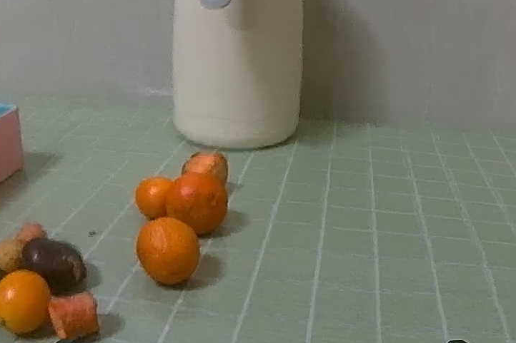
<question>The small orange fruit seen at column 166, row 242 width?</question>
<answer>4 centimeters.</answer>
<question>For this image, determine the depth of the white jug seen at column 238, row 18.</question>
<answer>45 centimeters.</answer>
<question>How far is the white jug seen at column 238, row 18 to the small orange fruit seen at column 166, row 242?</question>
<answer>25 centimeters.</answer>
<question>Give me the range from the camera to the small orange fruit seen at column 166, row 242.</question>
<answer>29 centimeters.</answer>
